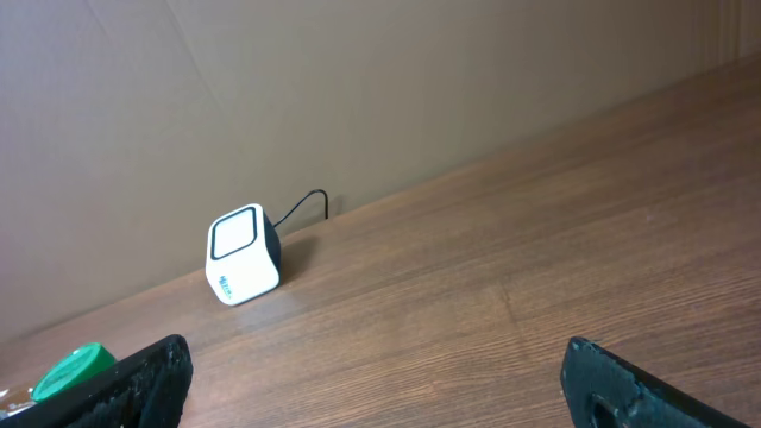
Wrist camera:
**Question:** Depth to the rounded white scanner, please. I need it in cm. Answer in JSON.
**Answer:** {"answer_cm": 52.0}

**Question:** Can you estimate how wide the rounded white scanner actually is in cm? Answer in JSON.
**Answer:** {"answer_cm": 10.2}

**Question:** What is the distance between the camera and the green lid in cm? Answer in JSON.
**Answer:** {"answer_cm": 37.5}

